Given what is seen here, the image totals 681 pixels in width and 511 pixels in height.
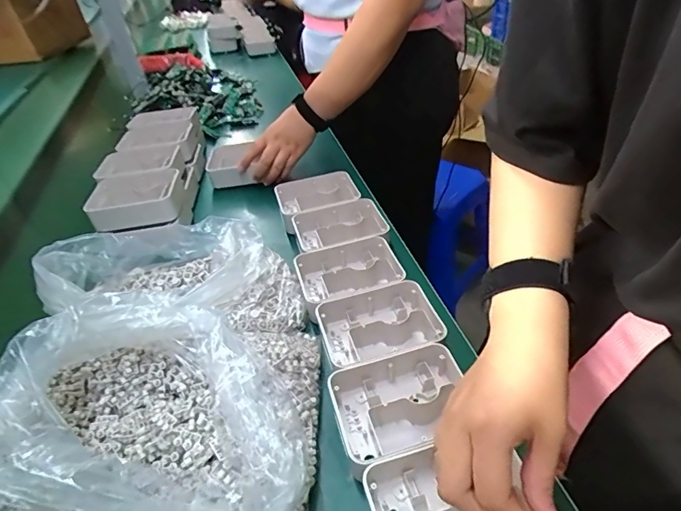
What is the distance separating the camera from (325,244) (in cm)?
62.1

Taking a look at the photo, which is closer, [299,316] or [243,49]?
[299,316]

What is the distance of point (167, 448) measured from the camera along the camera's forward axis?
38.8 cm

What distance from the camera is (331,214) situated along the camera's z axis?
0.658m

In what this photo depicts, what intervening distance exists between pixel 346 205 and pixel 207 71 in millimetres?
707

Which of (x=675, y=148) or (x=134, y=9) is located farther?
(x=134, y=9)

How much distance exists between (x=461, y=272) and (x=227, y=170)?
0.938 m

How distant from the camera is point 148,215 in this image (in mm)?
628

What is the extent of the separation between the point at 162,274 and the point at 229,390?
0.269 m

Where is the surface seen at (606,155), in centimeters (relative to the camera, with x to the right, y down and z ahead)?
(16.1, -6.0, 26.4)

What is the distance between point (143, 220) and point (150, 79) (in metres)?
0.608

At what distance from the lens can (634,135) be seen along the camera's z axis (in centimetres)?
20.9

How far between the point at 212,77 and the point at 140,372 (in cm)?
87.2

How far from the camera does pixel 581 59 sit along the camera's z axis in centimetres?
23.7

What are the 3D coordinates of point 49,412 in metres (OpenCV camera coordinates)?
(-0.221, 0.119, 0.331)

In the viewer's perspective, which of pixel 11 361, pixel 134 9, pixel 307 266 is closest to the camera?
pixel 11 361

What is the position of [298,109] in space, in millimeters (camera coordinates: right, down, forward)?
(-74, -254, 758)

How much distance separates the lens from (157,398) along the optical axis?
442mm

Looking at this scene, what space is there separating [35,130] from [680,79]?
1336mm

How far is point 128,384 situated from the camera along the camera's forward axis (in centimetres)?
44.6

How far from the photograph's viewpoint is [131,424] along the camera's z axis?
0.410 metres

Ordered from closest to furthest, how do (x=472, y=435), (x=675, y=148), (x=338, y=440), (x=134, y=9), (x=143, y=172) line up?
1. (x=675, y=148)
2. (x=472, y=435)
3. (x=338, y=440)
4. (x=143, y=172)
5. (x=134, y=9)

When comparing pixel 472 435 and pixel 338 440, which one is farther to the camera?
pixel 338 440
